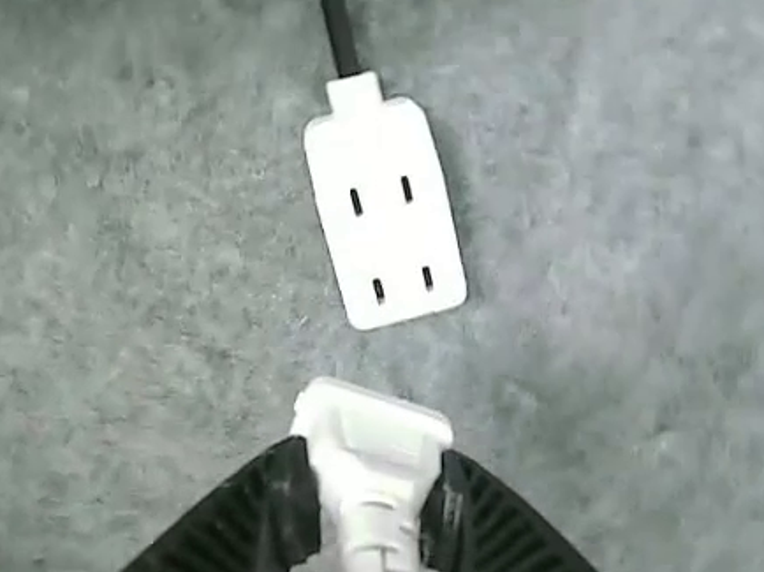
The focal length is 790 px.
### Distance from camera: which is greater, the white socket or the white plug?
the white socket

